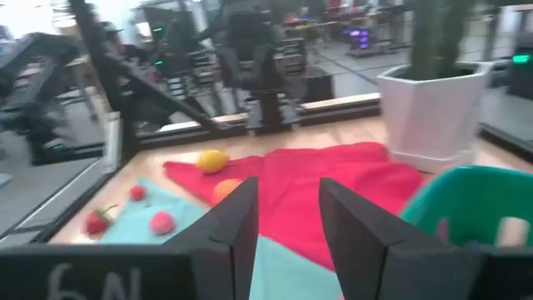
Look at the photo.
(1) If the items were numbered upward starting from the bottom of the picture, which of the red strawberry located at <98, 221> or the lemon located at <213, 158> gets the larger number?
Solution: the lemon
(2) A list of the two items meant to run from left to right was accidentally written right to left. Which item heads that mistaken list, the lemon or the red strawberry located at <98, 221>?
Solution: the lemon
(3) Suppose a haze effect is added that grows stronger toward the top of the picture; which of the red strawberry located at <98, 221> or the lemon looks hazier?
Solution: the lemon
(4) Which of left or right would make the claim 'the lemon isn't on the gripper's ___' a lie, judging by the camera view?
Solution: left
